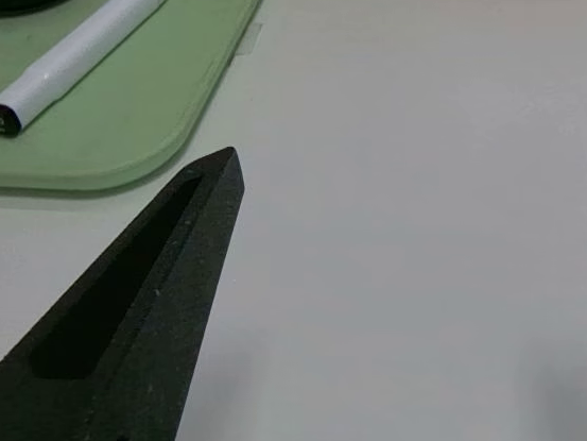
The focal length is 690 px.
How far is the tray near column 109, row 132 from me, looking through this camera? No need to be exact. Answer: 306 mm
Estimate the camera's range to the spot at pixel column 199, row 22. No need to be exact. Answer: 366 mm
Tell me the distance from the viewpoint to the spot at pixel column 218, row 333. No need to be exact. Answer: 225 mm
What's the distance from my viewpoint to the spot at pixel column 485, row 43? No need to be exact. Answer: 333 mm
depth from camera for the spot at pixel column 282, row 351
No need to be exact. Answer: 217 mm
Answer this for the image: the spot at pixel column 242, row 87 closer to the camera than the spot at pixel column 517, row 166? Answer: no
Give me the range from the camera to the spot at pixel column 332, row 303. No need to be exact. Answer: 227 mm
